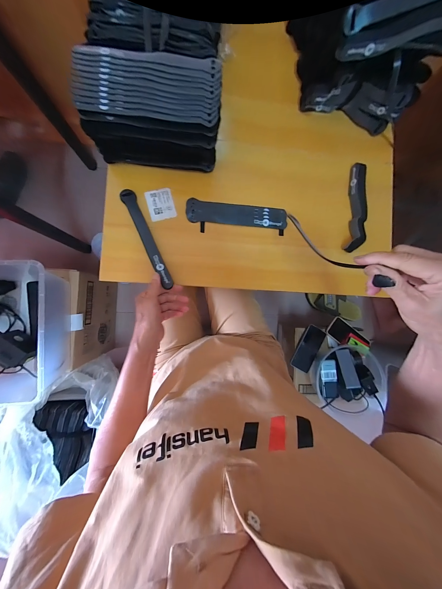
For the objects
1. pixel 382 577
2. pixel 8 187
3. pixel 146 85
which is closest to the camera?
pixel 382 577

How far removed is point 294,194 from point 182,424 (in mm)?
615

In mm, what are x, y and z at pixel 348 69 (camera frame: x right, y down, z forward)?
(220, -389, 367)

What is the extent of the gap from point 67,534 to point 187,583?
0.161 m

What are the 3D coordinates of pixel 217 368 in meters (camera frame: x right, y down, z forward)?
(-0.006, 0.130, 0.373)

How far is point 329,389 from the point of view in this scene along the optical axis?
28.54 inches

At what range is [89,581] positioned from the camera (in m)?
0.146

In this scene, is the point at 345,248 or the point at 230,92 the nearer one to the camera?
the point at 345,248

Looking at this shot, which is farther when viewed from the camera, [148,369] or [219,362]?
[219,362]

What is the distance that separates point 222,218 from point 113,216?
0.205m

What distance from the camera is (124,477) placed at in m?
0.203

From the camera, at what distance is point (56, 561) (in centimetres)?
17.6

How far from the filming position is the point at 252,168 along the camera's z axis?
63.4cm

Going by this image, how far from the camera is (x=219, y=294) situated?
19.43 inches

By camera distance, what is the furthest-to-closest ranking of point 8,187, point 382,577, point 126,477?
point 8,187 > point 126,477 > point 382,577

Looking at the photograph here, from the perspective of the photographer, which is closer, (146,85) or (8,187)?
(146,85)

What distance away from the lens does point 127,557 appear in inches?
5.78

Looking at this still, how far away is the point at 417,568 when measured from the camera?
0.135 metres

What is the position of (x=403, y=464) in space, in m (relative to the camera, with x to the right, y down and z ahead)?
(0.181, 0.169, 0.210)

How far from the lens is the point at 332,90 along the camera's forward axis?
39.9cm

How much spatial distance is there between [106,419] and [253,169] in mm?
699

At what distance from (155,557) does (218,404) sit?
13.3cm

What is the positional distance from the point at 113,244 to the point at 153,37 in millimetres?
332
